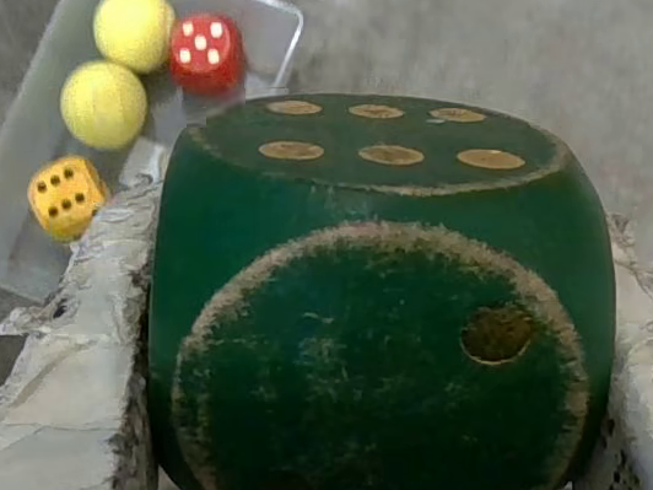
- Would the surface at column 506, row 82 be more than 0.3 metres from the camera in this shot? Reply YES or NO.
- YES
- Check: the surface at column 592, row 32 nearer than 2 metres to camera? Reply YES or NO.
- YES
- Range to the surface at column 57, row 187?
- Around 0.586 metres.
- Please tell me the depth of the surface at column 168, row 7 as seen from the camera.
- The depth is 0.612 metres.
- For the log: distance between the surface at column 168, row 7 and the surface at column 122, row 120?
- Roughly 0.096 metres in a straight line.
- What is the distance between the camera and the surface at column 122, row 120?
- Depth: 0.599 metres.
